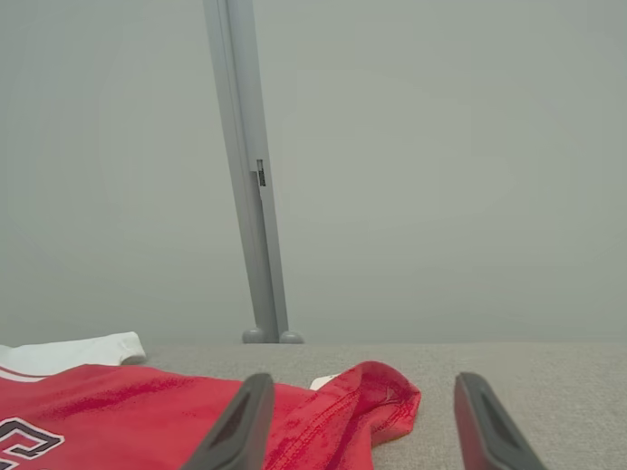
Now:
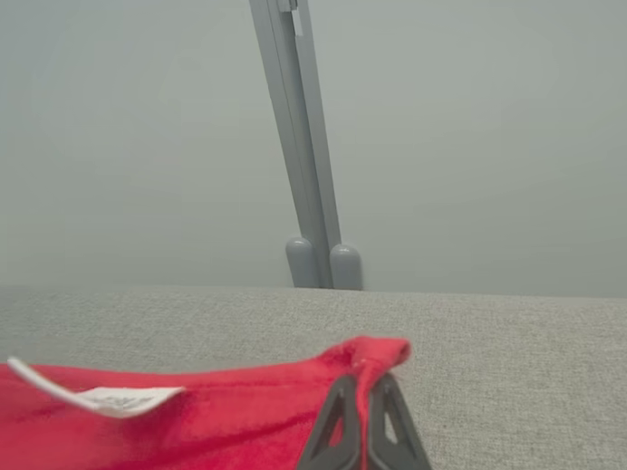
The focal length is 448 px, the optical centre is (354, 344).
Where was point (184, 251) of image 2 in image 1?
[154, 346]
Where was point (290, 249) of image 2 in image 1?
[246, 335]
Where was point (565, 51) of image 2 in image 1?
[438, 207]
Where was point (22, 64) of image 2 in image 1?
[41, 199]
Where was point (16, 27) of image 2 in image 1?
[44, 173]
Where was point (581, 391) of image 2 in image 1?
[445, 381]
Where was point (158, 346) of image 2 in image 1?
[175, 374]
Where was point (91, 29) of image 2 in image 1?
[106, 179]
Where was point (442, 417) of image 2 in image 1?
hidden
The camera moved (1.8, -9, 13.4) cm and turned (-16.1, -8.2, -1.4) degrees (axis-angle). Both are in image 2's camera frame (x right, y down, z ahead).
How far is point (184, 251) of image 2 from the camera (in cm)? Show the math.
Match in image 1: (154, 346)
Lens distortion: small
With the camera's turn undone = (154, 346) rotated by (16.1, 8.2, 1.4) degrees = (222, 216)
Disparity in x = 222 − 184 = 38 px
Pixels from centre = 222 − 354 = -132 px
Depth = (focal length × move right − pixels from centre × move ahead) ÷ disparity = (448 × 1.8 − (-132) × 13.4) ÷ 38 = (806.4 − (-1768.8)) ÷ 38 = 2575.2 ÷ 38 = 67.8 cm
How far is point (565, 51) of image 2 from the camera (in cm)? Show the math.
Match in image 1: (438, 207)
Lens distortion: too large to triangulate
Depth ≈ 39.7 cm
